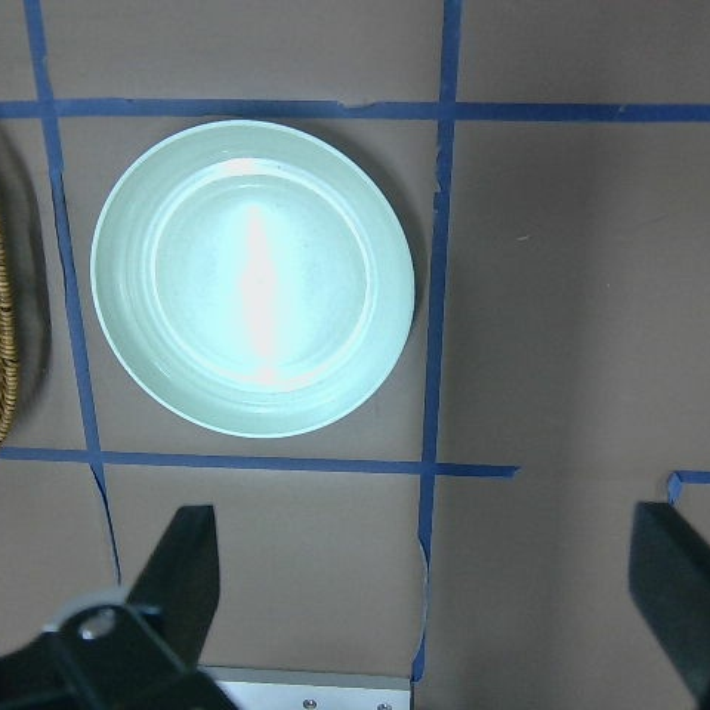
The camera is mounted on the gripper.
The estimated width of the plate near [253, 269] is 19.7 centimeters.
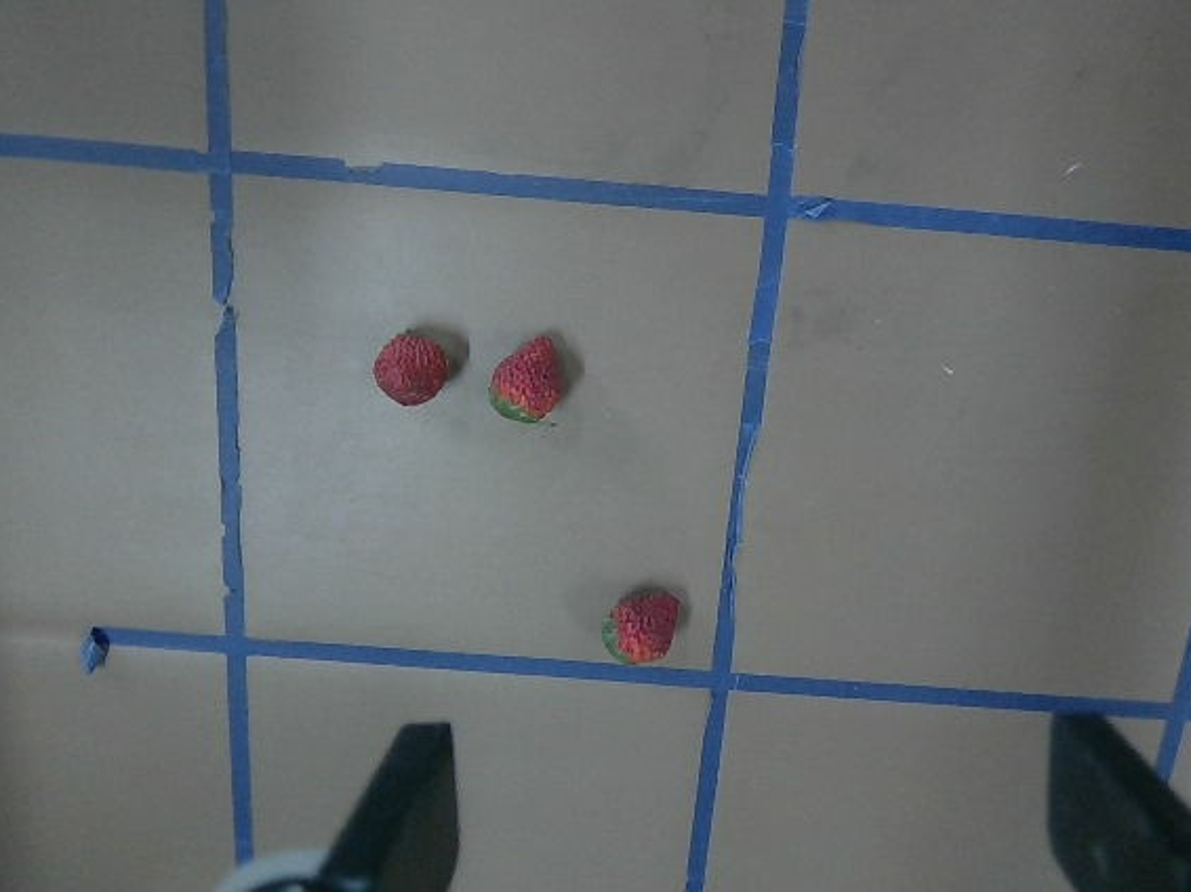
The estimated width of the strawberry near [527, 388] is 3.5 centimeters.
